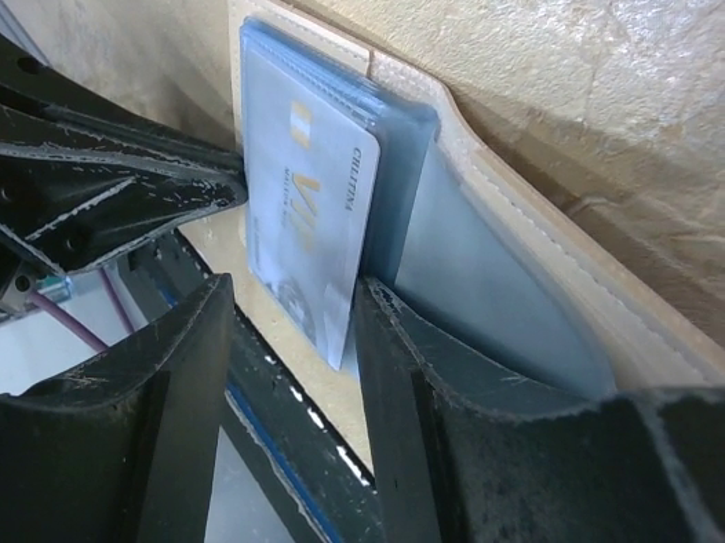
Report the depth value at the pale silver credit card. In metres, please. 0.138
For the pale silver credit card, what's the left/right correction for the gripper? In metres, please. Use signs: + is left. -0.005
